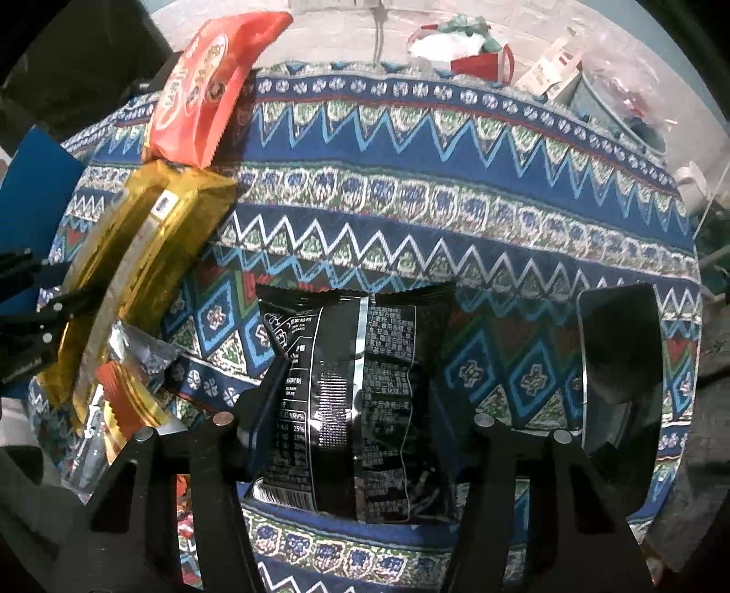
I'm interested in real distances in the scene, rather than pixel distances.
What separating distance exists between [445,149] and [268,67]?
0.489 ft

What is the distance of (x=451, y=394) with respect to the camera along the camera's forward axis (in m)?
0.089

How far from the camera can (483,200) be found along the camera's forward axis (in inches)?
5.46

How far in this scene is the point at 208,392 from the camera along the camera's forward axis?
14.0cm

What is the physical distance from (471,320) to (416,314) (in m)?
0.042

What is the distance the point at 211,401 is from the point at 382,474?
0.107 metres

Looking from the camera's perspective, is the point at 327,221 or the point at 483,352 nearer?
the point at 483,352

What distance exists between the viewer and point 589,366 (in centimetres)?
10.8

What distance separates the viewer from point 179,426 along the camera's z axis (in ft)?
0.342

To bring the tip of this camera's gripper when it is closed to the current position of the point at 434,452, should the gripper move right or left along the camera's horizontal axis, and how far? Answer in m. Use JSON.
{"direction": "right", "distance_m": 0.029}

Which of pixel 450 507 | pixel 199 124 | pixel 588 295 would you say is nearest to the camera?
pixel 450 507

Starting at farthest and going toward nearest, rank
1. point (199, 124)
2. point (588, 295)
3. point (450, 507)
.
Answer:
point (199, 124), point (588, 295), point (450, 507)

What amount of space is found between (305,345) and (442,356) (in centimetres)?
6.9

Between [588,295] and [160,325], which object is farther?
[160,325]

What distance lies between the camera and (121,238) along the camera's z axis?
0.440 feet

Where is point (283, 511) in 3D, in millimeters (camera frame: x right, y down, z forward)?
(-38, 116, 115)

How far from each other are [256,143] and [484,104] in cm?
15.2

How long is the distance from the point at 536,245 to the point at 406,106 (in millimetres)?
114

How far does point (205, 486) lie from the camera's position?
0.156ft

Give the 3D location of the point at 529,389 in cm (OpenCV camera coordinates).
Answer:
(9.1, 4.9, 11.9)

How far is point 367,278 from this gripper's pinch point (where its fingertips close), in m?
0.048

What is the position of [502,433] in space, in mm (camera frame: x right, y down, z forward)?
(44, 40, 67)

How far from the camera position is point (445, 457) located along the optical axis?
72 millimetres

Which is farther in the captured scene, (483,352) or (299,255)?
(299,255)

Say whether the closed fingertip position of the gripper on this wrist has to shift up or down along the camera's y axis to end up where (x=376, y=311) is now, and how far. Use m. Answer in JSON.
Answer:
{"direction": "up", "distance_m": 0.030}

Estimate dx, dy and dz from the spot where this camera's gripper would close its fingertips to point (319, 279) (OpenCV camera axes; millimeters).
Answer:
(-19, -44, 18)

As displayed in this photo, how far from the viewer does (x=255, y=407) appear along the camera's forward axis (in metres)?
0.081
